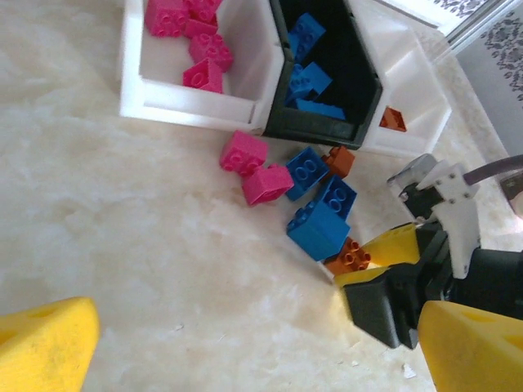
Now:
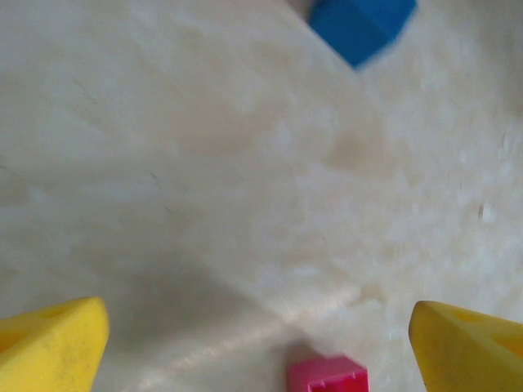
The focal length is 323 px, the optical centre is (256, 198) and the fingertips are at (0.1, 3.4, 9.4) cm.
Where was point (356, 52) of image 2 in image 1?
[316, 253]
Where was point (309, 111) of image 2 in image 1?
[283, 287]
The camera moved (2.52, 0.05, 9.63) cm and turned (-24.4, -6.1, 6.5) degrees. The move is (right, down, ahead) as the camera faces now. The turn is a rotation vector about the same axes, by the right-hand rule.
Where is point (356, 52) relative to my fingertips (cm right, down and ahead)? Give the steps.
Same point in image 1: (316, 253)
Lens distortion: small
With the camera's turn undone = (316, 253) rotated by (24.4, 6.1, -6.5) degrees = (353, 103)
Disparity in y = 103 − 52 = 51 px
Pixels from centre = 103 − 198 = -95 px
Depth = (focal length × move down − pixels from centre × move ahead) / disparity = (323 × 0.05 − (-95) × 9.63) / 51 = (16.15 − (-914.85)) / 51 = 931 / 51 = 18.3 cm
Right of the camera ≈ 5.8 cm
Down from the camera ≈ -8.4 cm
Offset = (right, down, depth) − fingertips = (5.8, -8.4, 18.3) − (0.1, 3.4, 9.4) = (5.7, -11.8, 8.9) cm
Between the fingers? no
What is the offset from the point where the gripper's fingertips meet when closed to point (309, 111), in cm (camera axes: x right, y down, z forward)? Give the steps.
Same point in image 1: (283, 287)
Lens distortion: small
With the camera's turn undone = (283, 287) rotated by (24.4, 6.1, -6.5) degrees = (320, 142)
Disparity in y = 142 − 111 = 31 px
Pixels from centre = 142 − 198 = -56 px
Depth = (focal length × move down − pixels from centre × move ahead) / disparity = (323 × 0.05 − (-56) × 9.63) / 31 = (16.15 − (-539.28)) / 31 = 555.43 / 31 = 17.9 cm
Right of the camera = (x − centre x) × depth / focal length = (309 − 256) × 17.9 / 323 = 2.9 cm
Down from the camera = (y − centre y) × depth / focal length = (111 − 198) × 17.9 / 323 = -4.8 cm
Offset = (right, down, depth) − fingertips = (2.9, -4.8, 17.9) − (0.1, 3.4, 9.4) = (2.8, -8.2, 8.5) cm
Between the fingers? no
